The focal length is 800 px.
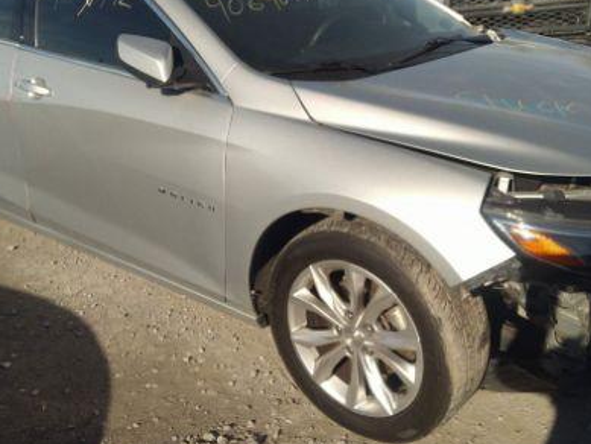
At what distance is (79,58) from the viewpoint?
3443 millimetres

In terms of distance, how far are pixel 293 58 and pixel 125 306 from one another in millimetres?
1511

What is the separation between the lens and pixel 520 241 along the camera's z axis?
237cm

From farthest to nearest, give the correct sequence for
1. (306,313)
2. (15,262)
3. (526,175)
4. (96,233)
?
(15,262) > (96,233) > (306,313) > (526,175)

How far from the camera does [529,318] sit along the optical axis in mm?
2580

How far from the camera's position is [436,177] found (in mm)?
2482

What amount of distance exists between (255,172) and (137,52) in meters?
0.65

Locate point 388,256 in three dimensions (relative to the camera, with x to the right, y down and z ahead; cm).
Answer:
(29, 11, 255)

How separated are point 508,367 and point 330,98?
3.57 ft

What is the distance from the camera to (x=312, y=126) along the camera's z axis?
108 inches

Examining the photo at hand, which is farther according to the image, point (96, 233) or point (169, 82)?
point (96, 233)

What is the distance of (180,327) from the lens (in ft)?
12.0

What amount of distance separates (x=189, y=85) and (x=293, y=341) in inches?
40.4

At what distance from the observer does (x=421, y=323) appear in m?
2.54

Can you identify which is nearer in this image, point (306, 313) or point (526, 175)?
point (526, 175)

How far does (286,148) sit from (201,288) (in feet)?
2.56

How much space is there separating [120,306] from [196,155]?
3.86 feet

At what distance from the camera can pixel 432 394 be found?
261 centimetres

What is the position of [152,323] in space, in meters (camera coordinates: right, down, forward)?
(-0.65, 0.46, 3.71)

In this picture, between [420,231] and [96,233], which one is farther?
[96,233]

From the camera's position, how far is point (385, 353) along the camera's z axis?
2.74 meters

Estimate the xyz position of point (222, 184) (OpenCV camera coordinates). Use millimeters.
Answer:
(-266, -137, 2937)

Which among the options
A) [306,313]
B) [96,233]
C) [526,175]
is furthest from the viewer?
[96,233]
